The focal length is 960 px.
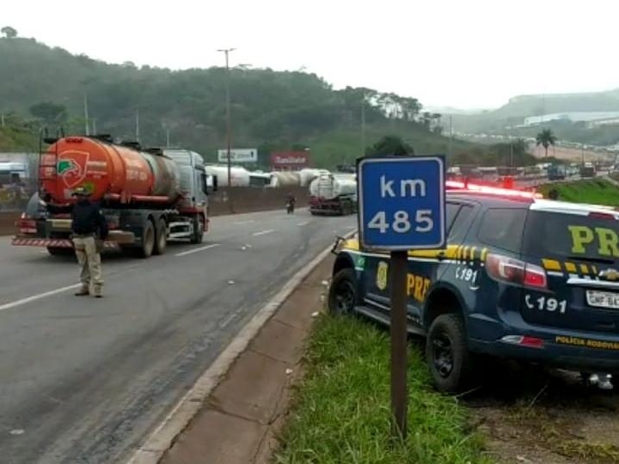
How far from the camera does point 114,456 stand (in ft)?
20.5

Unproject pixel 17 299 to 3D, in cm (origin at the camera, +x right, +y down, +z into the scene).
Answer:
(-419, 97, 1380)

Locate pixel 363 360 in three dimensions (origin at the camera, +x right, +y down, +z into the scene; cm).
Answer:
(46, 110, 822)

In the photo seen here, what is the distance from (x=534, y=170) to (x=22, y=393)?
40660 millimetres

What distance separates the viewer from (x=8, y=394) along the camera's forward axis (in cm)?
779

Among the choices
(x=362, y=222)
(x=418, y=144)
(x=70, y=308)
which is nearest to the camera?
(x=362, y=222)

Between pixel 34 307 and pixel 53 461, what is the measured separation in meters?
7.22

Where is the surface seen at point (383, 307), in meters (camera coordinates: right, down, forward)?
(0.75, 0.77, 9.80)

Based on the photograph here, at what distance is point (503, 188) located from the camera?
9991 mm

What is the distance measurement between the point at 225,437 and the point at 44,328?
506 centimetres

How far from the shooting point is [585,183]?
2461 inches

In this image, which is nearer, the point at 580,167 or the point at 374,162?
the point at 374,162

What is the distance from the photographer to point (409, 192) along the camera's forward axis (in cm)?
553

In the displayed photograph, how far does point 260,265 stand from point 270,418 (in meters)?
13.4

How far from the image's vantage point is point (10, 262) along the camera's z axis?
20278 millimetres

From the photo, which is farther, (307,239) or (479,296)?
(307,239)

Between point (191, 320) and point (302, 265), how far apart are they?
28.5 ft

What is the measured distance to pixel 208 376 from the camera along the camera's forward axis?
8.18m

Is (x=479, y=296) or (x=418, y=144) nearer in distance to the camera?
(x=479, y=296)

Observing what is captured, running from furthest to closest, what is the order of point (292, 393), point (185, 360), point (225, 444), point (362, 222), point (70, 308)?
1. point (70, 308)
2. point (185, 360)
3. point (292, 393)
4. point (225, 444)
5. point (362, 222)

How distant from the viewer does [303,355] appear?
967cm

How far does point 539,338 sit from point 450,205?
201 cm

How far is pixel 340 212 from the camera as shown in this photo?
56368 mm
